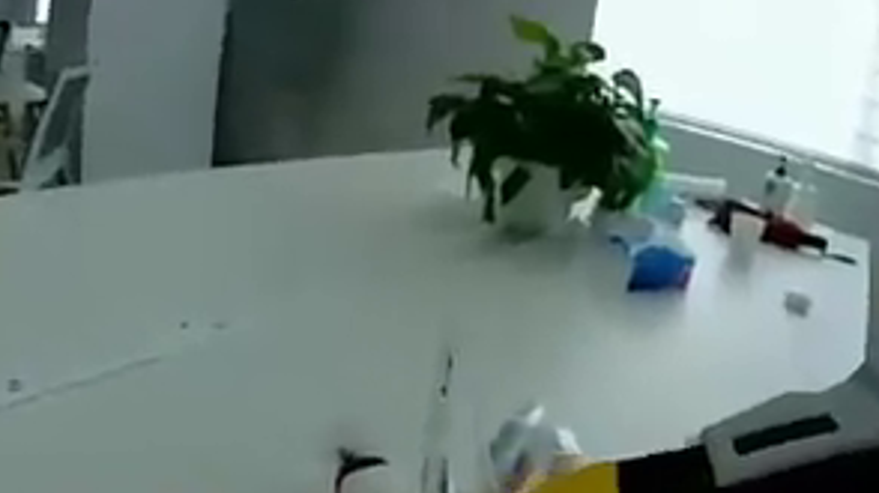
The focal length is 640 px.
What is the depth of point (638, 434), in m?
0.547
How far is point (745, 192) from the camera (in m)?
2.313
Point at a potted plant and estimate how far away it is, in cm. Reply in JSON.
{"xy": [566, 129], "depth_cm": 100.6}
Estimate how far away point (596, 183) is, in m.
1.037
